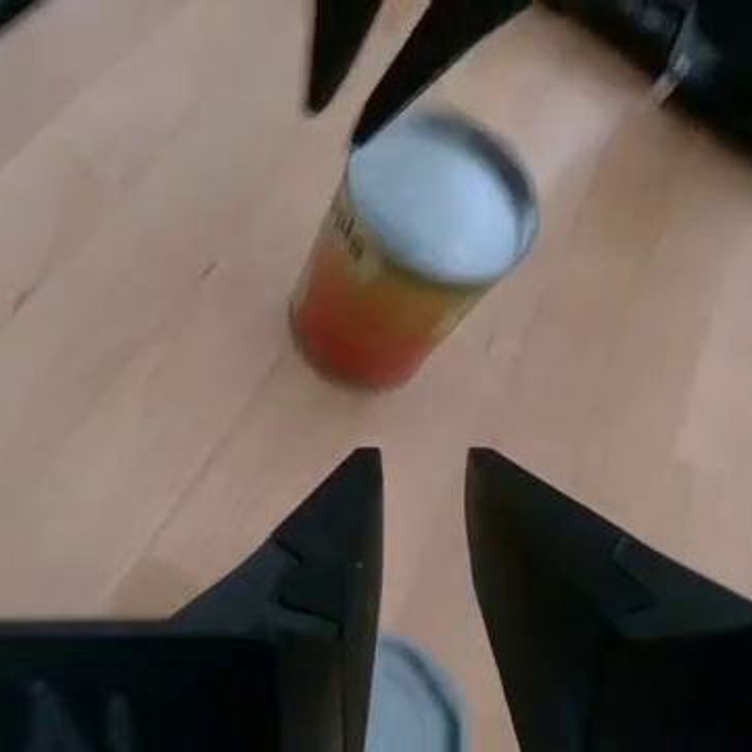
Question: How far above or below the gripper's pointing line does the can sit in the in-hand camera? Reply in plain English.
Answer: In the wrist view, the vertical jog that puts the tool tip in line with the can is 2.3 centimetres up.

Question: Along the line the hand is pointing, how far ahead of the fingertips does the can lie? Reply in plain English.
Answer: The remaining forward travel before the fingers are even with the can is 12.0 centimetres.

